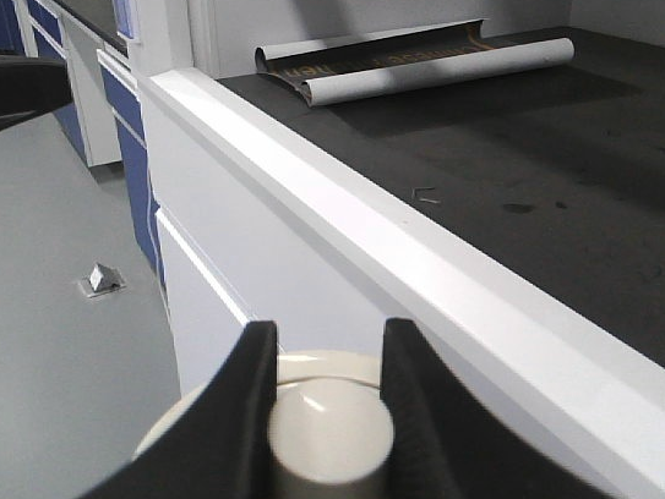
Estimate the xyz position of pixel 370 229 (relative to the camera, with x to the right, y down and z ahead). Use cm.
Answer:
(2.8, -1.5, 44.3)

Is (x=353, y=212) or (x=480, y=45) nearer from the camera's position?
(x=353, y=212)

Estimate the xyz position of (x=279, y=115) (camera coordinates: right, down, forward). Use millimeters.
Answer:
(-62, -159, 709)

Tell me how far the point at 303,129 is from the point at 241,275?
0.179 meters

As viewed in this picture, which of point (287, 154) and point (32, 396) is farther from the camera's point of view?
point (32, 396)

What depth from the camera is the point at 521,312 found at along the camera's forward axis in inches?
14.08

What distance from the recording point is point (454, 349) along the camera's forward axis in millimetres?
375

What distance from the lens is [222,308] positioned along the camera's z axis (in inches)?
30.36

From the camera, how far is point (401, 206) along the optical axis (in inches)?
18.25

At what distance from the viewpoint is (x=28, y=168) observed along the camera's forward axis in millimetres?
2603

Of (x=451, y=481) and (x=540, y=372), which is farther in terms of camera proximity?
(x=540, y=372)

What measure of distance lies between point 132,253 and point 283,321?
1517 mm

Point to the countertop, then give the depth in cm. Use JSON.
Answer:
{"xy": [474, 138], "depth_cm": 64.3}

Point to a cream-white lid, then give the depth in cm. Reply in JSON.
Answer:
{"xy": [327, 371], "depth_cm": 11.8}

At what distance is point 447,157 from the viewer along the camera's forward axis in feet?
1.966

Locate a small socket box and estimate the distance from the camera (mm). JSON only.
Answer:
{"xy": [98, 279], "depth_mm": 1814}

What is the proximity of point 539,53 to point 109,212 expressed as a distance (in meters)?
1.838

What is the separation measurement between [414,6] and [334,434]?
3.165 feet

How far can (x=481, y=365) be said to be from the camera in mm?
356

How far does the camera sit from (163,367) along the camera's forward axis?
1530mm
